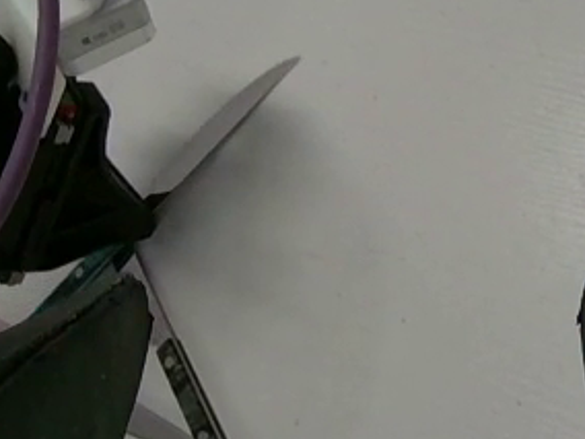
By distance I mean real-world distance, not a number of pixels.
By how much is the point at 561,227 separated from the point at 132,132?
27.6 cm

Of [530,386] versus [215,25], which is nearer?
[530,386]

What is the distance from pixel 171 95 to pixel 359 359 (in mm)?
206

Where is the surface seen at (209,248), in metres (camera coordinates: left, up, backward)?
(0.043, -0.015, -0.440)

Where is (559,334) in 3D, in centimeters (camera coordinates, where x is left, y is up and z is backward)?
(-10.7, -4.6, -31.4)

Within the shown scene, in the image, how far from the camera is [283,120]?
428mm

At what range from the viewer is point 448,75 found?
0.372 meters

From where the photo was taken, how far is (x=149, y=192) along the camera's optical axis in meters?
0.476

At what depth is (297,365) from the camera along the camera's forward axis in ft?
1.276

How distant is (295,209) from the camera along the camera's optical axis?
41.0 cm

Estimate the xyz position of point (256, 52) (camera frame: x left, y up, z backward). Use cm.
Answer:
(1.9, 9.2, -45.1)

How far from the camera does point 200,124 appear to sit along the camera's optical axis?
0.465 m

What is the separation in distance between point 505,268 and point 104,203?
0.205 m

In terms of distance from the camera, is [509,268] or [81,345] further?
[509,268]

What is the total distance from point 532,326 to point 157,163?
248 millimetres

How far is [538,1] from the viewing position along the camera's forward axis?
351 millimetres

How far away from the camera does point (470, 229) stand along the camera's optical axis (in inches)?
13.69

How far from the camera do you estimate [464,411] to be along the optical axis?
0.332m

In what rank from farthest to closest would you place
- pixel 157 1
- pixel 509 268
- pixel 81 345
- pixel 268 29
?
1. pixel 157 1
2. pixel 268 29
3. pixel 509 268
4. pixel 81 345

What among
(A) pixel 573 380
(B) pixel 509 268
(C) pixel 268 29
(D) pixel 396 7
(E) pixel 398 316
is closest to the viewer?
(A) pixel 573 380

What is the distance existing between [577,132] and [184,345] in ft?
0.755

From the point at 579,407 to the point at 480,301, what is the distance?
6.0cm

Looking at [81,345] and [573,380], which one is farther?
[573,380]
